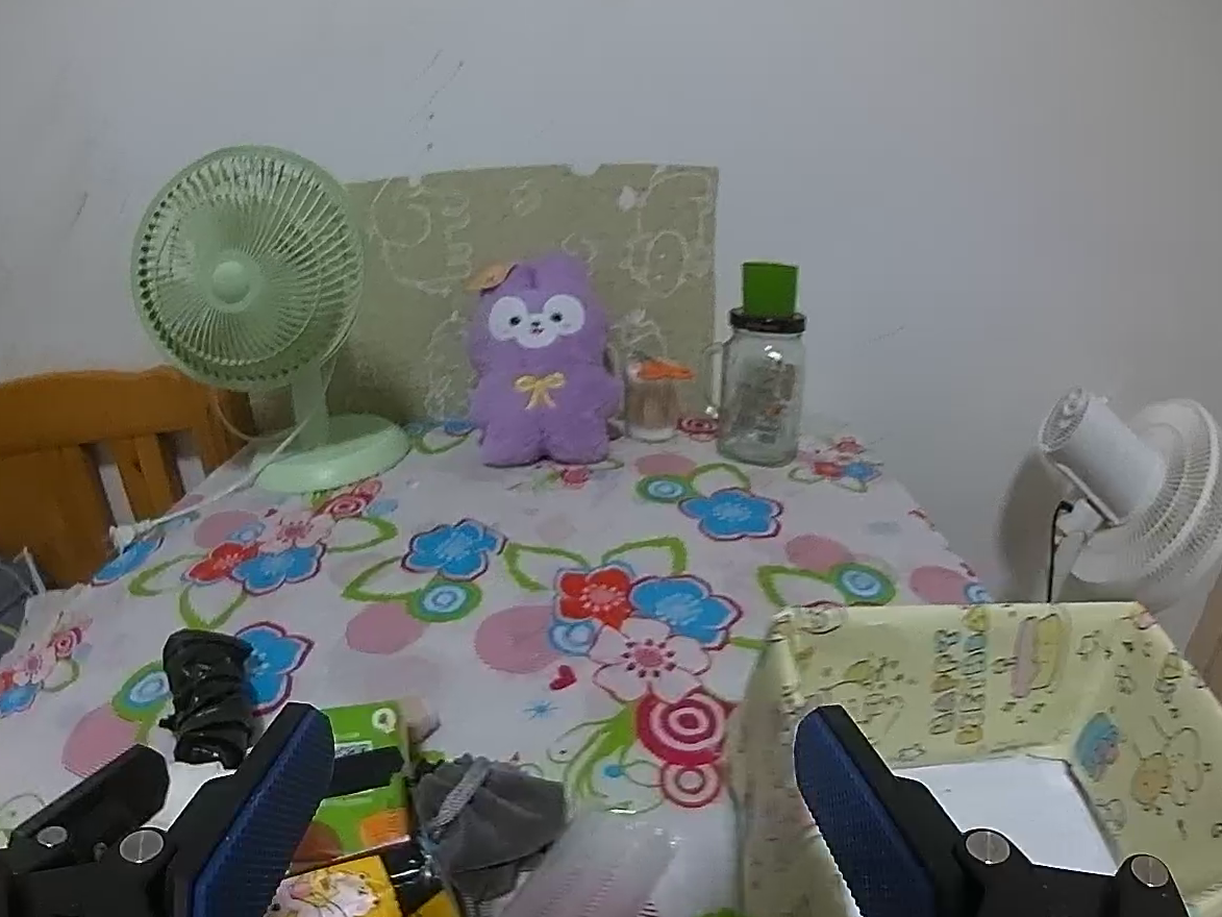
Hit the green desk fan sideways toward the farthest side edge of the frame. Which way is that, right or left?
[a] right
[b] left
[a]
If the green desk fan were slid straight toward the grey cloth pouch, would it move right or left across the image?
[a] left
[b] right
[b]
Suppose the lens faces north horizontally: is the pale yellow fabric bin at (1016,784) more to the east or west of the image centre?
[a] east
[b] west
[a]
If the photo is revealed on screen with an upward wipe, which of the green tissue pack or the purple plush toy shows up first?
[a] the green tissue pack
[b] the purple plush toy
[a]
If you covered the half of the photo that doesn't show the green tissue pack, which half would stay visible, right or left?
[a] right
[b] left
[b]
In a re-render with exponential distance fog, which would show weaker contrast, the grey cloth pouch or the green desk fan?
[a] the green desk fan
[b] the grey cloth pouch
[a]
